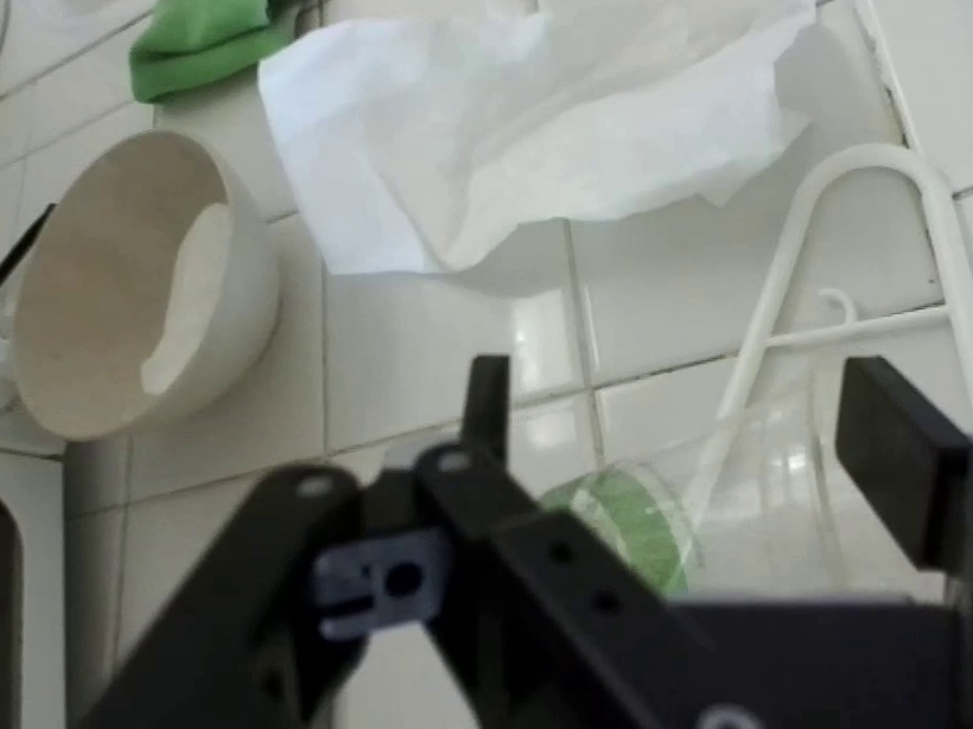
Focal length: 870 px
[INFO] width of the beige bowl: 120 mm
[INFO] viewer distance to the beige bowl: 368 mm
